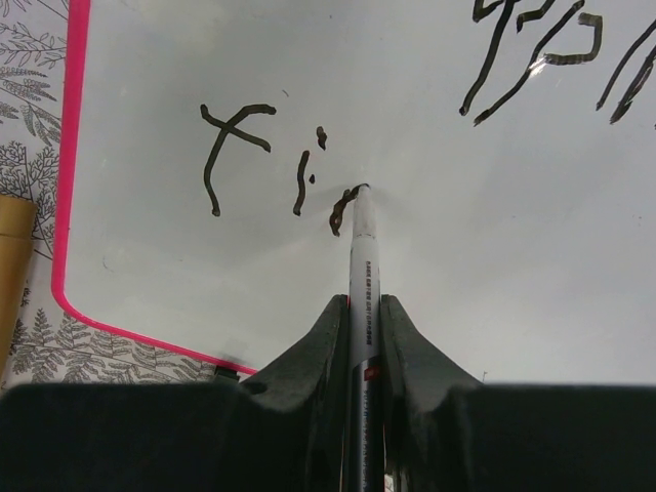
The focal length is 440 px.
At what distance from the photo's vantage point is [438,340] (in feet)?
0.78

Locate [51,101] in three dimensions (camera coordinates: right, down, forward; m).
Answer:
(-0.158, -0.083, 0.268)

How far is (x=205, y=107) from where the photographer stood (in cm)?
16.2

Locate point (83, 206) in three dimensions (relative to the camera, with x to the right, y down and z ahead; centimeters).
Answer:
(-10.4, -1.7, 19.8)

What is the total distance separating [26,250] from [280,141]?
16.8 cm

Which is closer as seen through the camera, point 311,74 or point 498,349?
point 311,74

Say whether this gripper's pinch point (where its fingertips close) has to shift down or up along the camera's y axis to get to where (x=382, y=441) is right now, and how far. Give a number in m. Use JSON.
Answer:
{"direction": "down", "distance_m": 0.023}

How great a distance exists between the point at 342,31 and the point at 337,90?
0.063ft

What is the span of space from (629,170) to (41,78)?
306 mm

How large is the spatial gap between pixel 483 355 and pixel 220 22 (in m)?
0.20

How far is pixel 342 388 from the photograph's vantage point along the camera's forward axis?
0.10 m

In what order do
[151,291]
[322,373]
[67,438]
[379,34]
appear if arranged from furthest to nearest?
1. [151,291]
2. [379,34]
3. [322,373]
4. [67,438]

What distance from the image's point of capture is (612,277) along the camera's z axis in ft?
0.64

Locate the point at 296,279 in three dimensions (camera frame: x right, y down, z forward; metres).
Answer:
(-0.015, 0.016, 0.216)

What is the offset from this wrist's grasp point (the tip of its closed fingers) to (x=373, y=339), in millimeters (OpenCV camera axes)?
(0, 6, -27)

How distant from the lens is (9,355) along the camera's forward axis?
0.855ft

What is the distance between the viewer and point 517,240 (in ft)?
0.61

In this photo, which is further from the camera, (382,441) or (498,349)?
(498,349)

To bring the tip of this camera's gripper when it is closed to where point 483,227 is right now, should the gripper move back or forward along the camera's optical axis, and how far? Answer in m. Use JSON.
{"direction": "forward", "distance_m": 0.034}

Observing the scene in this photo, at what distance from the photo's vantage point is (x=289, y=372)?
0.08 meters

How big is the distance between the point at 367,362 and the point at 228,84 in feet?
0.34

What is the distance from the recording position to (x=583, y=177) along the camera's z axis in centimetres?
16.3

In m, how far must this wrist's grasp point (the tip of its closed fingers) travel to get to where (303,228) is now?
0.06

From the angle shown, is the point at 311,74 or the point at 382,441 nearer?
the point at 382,441

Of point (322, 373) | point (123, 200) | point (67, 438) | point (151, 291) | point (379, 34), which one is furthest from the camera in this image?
point (151, 291)

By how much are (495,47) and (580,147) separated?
0.05m

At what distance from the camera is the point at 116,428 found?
33 mm
